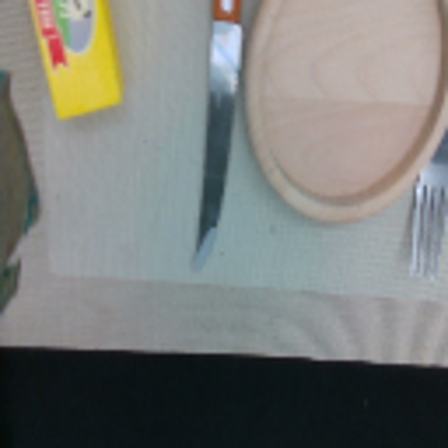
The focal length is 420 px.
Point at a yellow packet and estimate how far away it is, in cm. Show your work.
Location: (78, 43)
Edge pixels: (43, 61), (115, 44)
Size in pixels = sqrt((115 - 43)**2 + (61 - 44)**2) = 74 px
True size ~ 4.0 cm
Depth = focal length * true size / size in pixels = 420 * 4.0 / 74 = 22.7 cm
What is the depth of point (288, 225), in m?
0.277
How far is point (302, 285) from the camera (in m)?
0.291
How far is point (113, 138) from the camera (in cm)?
26.3
